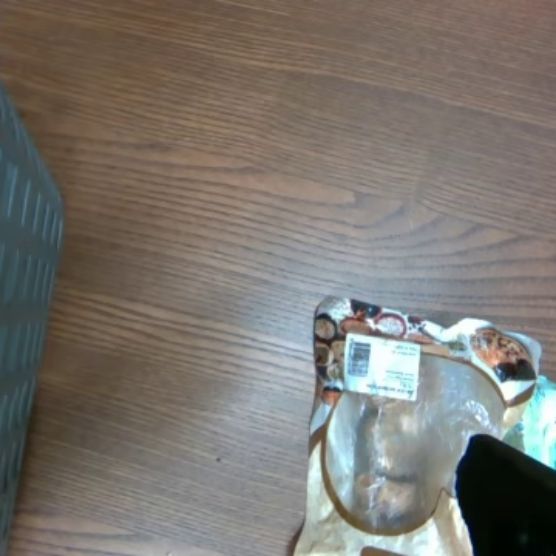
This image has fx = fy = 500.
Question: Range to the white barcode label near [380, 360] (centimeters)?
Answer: 34.0 centimeters or so.

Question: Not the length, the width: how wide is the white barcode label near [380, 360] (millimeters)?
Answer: Something like 48 millimeters.

